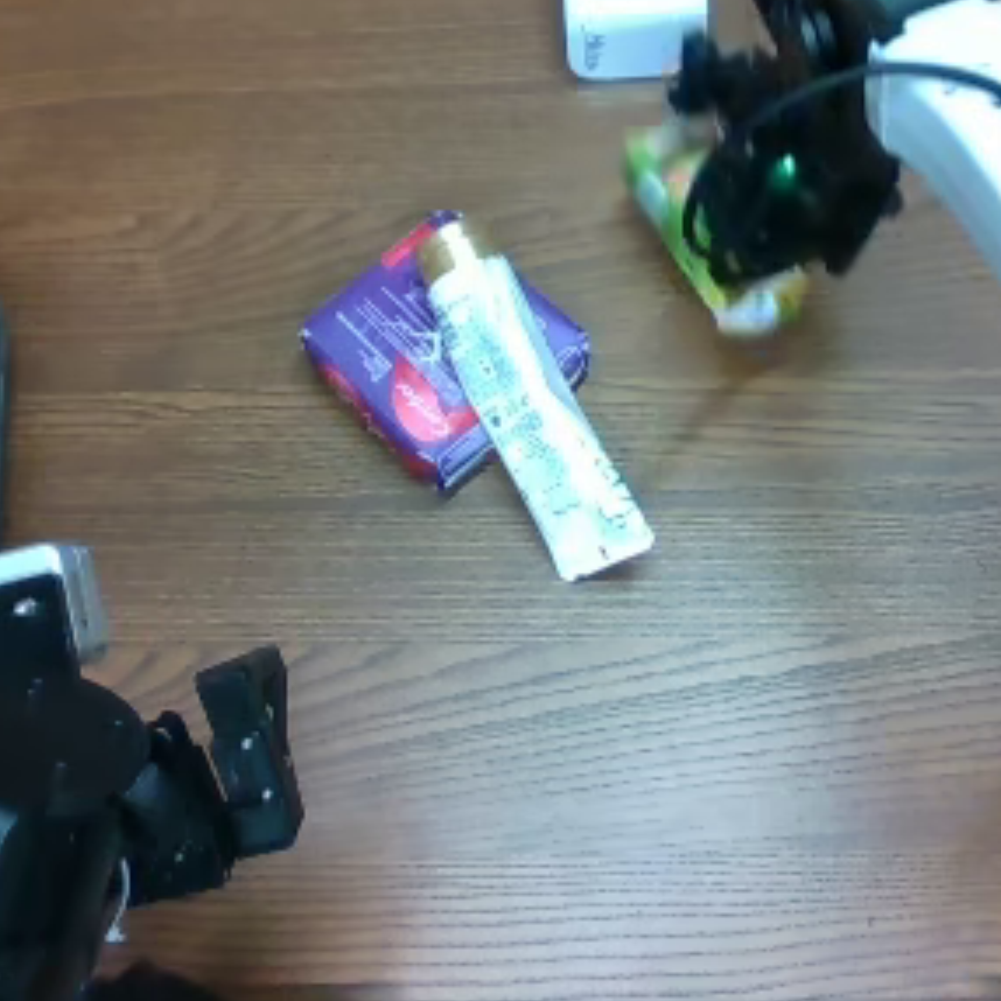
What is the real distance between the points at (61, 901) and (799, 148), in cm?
49.3
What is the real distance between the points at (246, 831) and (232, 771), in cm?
2.4
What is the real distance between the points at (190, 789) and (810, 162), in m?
0.423
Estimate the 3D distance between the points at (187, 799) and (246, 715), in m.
0.035
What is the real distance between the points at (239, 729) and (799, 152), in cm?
39.1
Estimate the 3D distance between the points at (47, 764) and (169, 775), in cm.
11.9
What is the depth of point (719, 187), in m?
0.809
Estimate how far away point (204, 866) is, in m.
0.544
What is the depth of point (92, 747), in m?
0.431
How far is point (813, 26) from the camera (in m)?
0.663
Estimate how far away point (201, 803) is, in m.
0.536
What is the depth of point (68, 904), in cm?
43.5
